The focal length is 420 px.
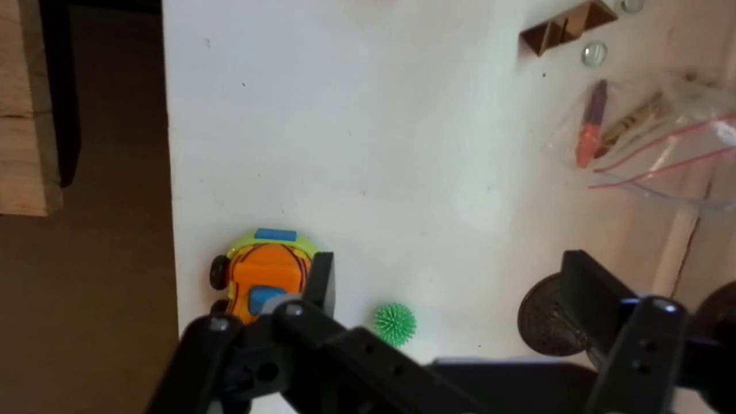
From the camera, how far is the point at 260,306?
32.0 cm

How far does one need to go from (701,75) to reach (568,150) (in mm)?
118

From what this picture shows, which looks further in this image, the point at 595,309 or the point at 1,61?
the point at 1,61

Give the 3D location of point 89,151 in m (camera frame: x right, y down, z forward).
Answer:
(-0.782, -0.164, 1.176)

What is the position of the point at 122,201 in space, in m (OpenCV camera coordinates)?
(-0.726, -0.026, 1.236)

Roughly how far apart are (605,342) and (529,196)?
0.252 m

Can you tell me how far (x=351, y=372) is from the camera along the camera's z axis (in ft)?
0.281

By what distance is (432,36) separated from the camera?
1.042 feet

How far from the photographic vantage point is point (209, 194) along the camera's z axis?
0.341 metres

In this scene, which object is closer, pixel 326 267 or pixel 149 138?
pixel 326 267

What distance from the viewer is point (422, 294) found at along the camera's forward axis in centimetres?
38.8

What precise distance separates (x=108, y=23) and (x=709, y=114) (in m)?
1.276

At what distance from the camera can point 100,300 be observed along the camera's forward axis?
4.349 feet

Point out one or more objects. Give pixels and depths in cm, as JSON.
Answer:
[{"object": "green spiky ball", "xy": [394, 325], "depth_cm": 35.6}]

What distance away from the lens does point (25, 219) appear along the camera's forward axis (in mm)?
1214

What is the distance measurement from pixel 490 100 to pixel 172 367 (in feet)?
1.005

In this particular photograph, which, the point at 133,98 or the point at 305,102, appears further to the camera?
the point at 133,98

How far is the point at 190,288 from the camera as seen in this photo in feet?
1.199
